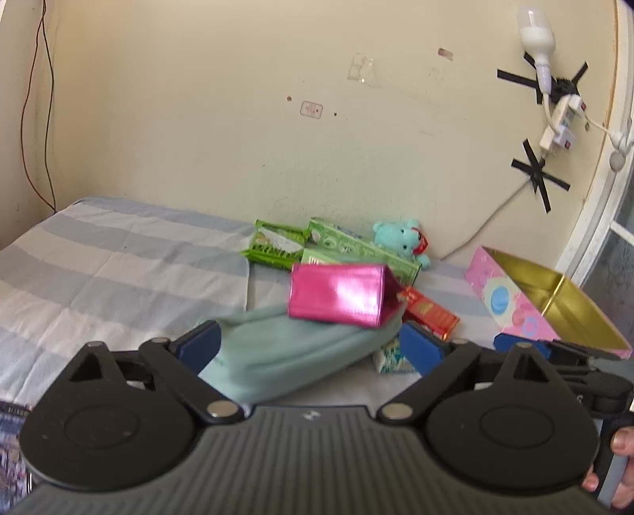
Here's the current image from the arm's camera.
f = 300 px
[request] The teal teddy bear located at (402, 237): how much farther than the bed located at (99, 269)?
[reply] 17.9 cm.
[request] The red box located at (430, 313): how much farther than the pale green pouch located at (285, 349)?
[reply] 12.1 cm.
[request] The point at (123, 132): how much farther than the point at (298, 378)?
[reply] 20.4 cm.
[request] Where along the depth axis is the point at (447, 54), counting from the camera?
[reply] 38.0 cm.
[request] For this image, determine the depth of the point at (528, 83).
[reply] 39.1 cm.
